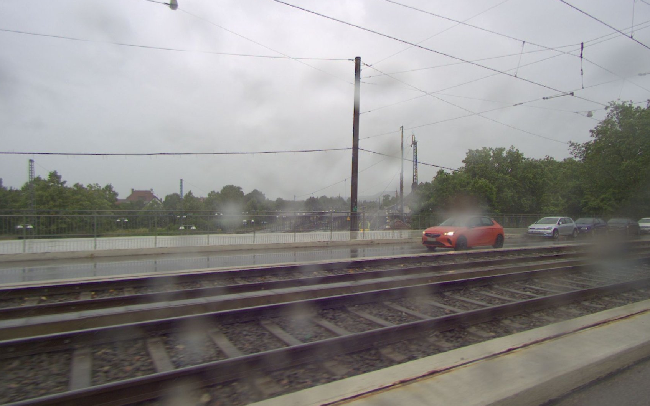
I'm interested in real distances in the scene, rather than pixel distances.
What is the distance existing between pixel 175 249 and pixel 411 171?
40.6 meters

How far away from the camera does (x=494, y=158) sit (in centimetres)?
7983

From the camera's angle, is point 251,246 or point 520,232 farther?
point 520,232

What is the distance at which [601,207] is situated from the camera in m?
45.9

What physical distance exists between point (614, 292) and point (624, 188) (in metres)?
59.1

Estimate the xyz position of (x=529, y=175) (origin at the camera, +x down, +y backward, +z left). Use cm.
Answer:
(-535, -7762, -4167)

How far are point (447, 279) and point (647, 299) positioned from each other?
2783mm

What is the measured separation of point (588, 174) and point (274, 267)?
5915cm

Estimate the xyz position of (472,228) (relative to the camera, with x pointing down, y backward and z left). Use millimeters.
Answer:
(1021, -15905, -6179)

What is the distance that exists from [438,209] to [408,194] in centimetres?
518

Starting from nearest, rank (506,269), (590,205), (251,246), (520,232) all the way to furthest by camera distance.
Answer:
(506,269)
(251,246)
(520,232)
(590,205)

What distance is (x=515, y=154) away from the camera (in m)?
79.1

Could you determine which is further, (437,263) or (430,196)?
(430,196)

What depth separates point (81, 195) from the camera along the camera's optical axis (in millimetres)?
75877

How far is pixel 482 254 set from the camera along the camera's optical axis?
11.9 meters

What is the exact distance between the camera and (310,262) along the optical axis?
879 cm

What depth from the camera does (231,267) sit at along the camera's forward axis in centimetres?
854

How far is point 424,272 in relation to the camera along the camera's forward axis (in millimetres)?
7382

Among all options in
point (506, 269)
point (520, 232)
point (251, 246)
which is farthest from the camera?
point (520, 232)

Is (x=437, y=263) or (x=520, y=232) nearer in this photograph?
(x=437, y=263)

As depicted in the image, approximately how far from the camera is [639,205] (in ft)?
157

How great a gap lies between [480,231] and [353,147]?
1146 centimetres

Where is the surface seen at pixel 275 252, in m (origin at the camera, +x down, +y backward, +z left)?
(2.12, -16.94, 2.21)
